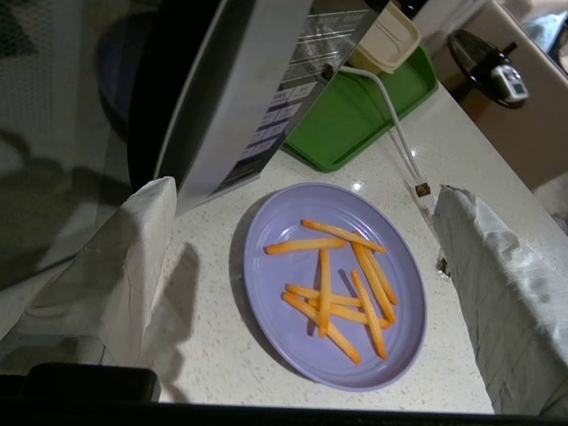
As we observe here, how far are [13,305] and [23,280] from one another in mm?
17

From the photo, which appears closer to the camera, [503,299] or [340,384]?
[503,299]

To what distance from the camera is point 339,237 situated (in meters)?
0.39

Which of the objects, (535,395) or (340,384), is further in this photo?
(340,384)

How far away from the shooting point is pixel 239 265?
13.06 inches

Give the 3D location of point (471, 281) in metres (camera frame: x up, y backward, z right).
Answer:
(-0.018, -0.100, 0.049)

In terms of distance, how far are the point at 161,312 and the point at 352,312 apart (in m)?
0.17

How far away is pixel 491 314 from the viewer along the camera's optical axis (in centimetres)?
9.1

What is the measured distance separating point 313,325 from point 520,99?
99.4cm

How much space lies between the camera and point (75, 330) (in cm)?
6.8

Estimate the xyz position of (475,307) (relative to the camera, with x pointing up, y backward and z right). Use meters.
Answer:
(-0.024, -0.098, 0.049)

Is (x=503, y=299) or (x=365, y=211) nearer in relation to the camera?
(x=503, y=299)

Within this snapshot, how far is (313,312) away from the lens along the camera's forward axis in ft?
1.10

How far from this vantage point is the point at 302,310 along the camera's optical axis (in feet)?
1.09

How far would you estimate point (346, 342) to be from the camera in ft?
1.10

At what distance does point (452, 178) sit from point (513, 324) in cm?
50.4

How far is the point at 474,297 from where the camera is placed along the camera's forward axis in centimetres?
9.9
